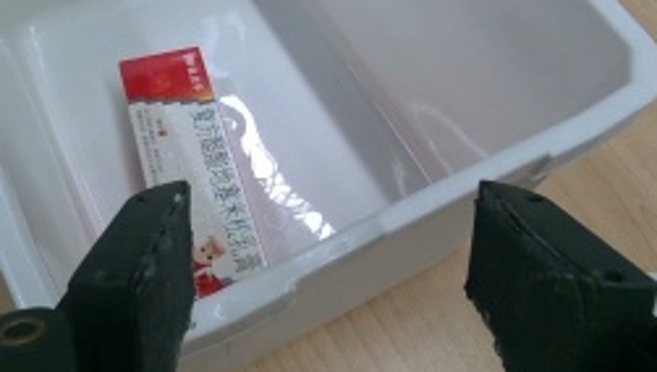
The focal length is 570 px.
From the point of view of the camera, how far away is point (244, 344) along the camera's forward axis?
0.187 meters

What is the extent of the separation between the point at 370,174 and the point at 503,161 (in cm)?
14.2

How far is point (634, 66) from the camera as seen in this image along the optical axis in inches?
6.50

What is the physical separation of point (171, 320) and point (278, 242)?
17.9 centimetres

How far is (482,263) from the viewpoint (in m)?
0.096

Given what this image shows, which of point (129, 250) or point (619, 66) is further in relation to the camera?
point (619, 66)

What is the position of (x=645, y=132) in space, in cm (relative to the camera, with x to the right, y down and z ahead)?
(17.0, -2.9, 32.1)

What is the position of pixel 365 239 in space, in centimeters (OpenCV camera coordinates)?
(0.8, 1.2, 13.0)

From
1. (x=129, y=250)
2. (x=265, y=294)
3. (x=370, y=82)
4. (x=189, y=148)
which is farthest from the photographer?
(x=370, y=82)

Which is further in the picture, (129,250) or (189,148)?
(189,148)

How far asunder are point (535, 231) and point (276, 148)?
20.9 cm

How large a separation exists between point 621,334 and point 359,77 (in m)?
0.249

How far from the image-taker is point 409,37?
0.266m

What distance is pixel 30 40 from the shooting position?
29.6cm

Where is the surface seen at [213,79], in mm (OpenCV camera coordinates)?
(-62, -56, 299)

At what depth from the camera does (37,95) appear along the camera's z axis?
282 millimetres

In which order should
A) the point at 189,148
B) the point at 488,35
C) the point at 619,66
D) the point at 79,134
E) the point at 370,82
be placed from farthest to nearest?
the point at 370,82 → the point at 79,134 → the point at 189,148 → the point at 488,35 → the point at 619,66

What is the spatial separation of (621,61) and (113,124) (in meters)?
0.221

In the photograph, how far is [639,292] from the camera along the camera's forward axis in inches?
2.81

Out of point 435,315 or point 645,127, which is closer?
point 435,315

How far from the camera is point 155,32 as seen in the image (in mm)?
310

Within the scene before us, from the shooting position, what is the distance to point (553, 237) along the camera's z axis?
0.083m

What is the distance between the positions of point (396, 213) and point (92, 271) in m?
0.078
